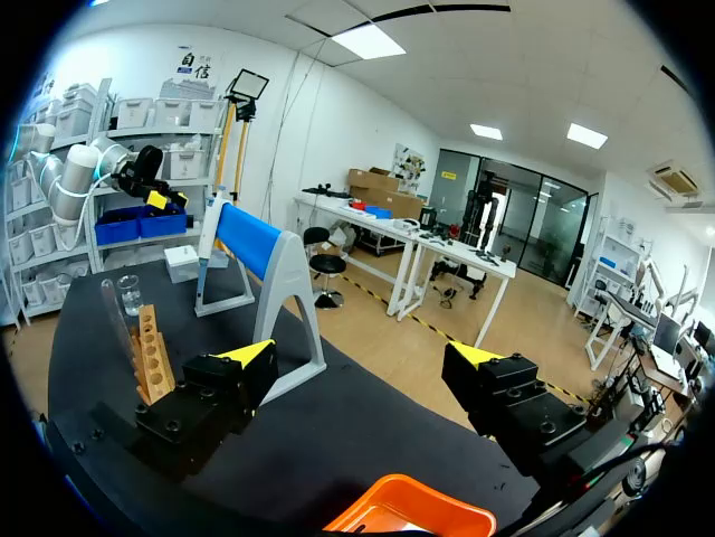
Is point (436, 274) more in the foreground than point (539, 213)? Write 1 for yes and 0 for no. 1
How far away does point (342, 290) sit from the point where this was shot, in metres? Approximately 2.36 m.
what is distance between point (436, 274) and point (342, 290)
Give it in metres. Approximately 1.47 m.
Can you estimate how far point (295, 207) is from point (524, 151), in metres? It comes to 4.79 m.
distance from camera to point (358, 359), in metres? Estimated at 1.50 m.
